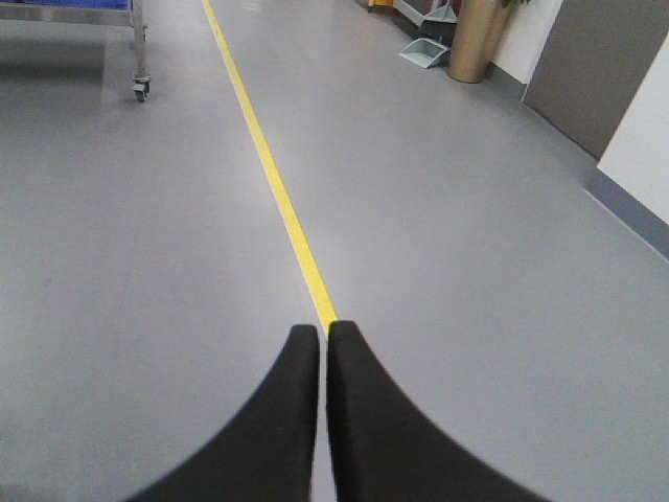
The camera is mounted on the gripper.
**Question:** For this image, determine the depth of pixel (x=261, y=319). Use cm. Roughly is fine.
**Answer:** The depth is 145 cm.

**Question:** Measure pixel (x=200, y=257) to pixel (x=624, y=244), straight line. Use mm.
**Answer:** Best guess: 1638 mm.

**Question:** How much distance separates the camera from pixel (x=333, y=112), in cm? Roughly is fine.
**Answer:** About 262 cm.

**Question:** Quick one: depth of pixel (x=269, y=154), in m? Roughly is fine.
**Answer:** 2.19 m, roughly.

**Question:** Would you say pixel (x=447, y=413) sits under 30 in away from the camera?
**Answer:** No.

